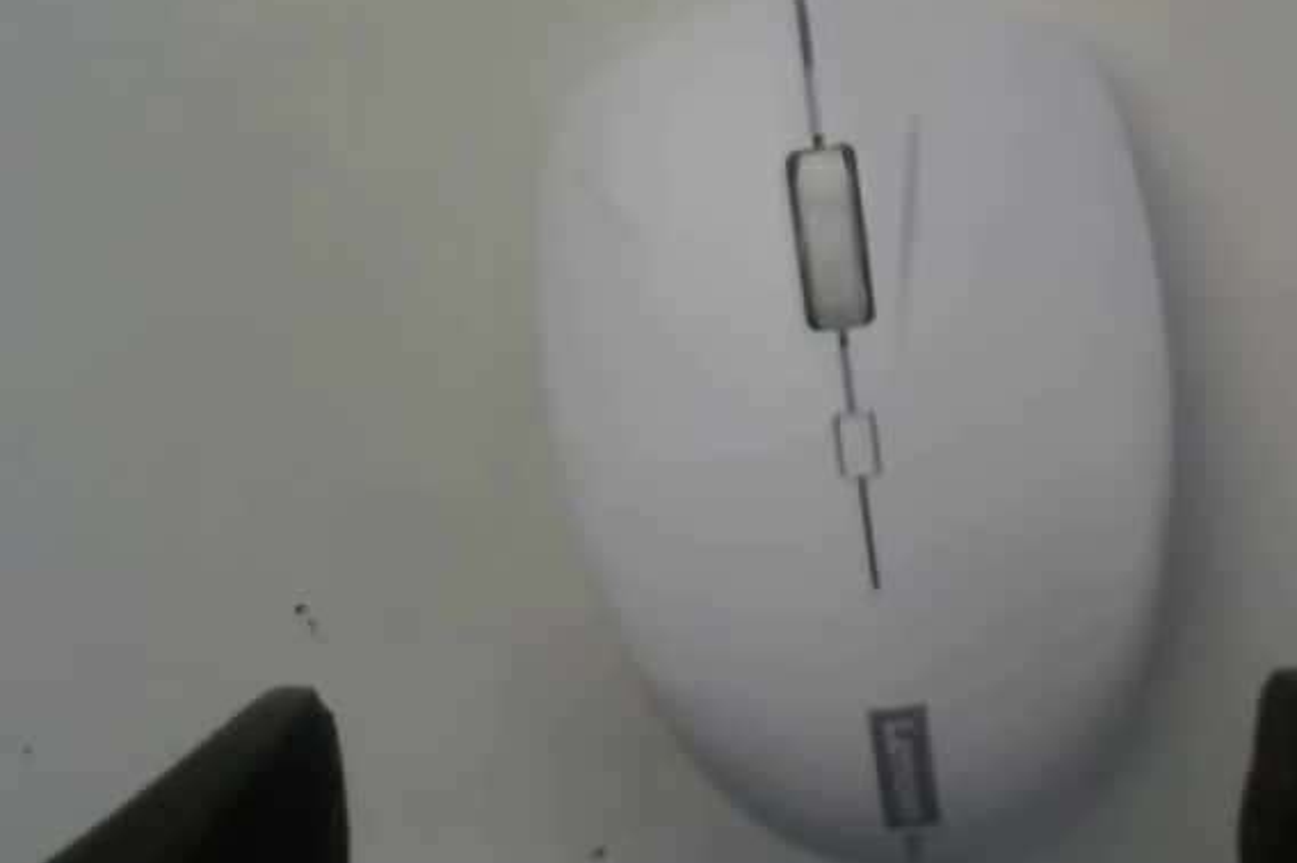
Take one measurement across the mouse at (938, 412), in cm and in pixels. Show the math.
Real size ≈ 5.8 cm
Opposite edges: (558, 459), (1170, 385)
Size in the image = sqrt((1170 - 558)^2 + (459 - 385)^2) = 616 px
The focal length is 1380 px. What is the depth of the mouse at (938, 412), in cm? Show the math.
Depth = focal length * real size / size in the image = 1380 * 5.8 / 616 = 13.0 cm
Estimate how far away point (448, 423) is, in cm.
15.6
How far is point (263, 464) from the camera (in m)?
0.16
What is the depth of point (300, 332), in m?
0.15
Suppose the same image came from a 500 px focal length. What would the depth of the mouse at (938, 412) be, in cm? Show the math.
Depth = focal length * real size / size in the image = 500 * 5.8 / 616 = 4.7 cm
